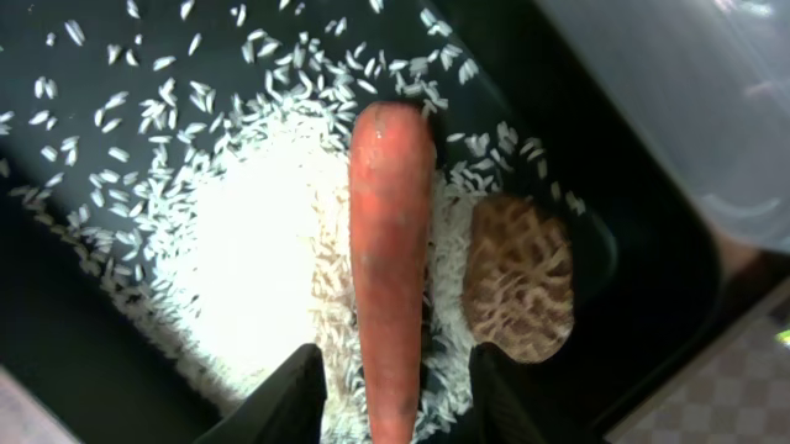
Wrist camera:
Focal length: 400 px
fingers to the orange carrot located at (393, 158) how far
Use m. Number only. 0.062
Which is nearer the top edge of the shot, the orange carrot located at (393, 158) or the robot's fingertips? the orange carrot located at (393, 158)
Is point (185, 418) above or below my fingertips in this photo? below
